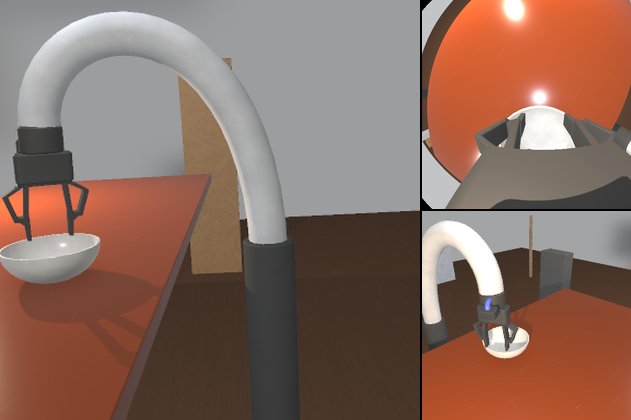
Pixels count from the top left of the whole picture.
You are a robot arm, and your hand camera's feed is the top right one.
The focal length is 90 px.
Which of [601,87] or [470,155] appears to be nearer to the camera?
[601,87]

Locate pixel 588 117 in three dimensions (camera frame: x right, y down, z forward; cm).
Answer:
(14.7, 3.2, 18.1)

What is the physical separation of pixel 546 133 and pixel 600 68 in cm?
20.4

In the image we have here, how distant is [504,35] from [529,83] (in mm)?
139

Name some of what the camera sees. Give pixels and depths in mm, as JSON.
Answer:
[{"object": "bowl", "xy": [543, 129], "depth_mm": 196}]

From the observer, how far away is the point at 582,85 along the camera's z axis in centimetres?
17.2

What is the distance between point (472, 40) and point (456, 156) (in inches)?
17.65

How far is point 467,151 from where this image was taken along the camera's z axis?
25.7 cm

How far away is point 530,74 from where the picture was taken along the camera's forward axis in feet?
0.605

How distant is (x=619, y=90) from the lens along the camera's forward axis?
0.154 m

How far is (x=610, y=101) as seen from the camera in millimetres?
164

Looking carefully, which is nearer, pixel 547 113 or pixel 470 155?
pixel 547 113

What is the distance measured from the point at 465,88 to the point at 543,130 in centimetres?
22.9

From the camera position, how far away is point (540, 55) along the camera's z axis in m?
0.174

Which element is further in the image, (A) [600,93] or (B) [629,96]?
(B) [629,96]

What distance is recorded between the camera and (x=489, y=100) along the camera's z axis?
0.208 metres

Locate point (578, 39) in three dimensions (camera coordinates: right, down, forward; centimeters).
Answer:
(11.8, -15.4, 15.3)

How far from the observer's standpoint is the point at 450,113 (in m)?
0.239
